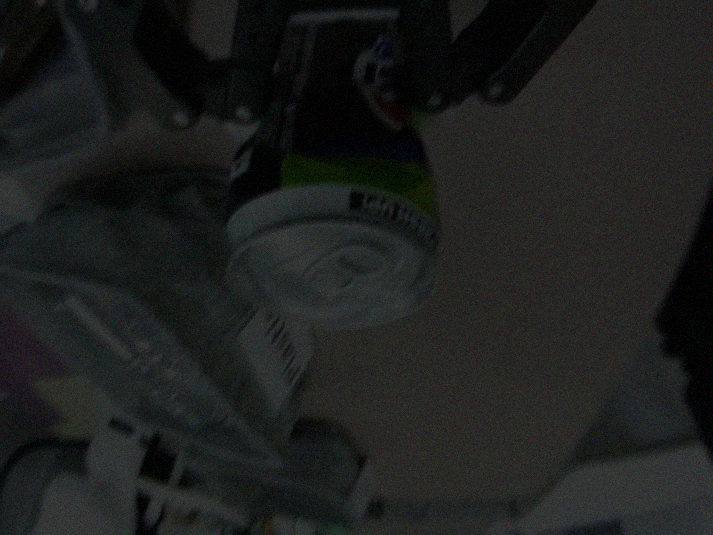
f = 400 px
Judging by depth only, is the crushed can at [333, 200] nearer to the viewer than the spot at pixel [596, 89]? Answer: Yes
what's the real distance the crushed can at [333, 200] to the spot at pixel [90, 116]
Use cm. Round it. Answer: 24
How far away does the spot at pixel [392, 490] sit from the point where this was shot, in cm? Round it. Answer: 68
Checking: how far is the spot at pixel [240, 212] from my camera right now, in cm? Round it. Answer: 10
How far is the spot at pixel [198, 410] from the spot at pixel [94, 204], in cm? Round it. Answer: 23
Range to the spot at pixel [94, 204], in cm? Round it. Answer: 22
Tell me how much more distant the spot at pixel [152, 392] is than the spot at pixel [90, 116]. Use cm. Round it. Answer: 13
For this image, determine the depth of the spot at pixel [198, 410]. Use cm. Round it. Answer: 36
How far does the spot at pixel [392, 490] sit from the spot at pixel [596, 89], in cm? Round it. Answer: 73
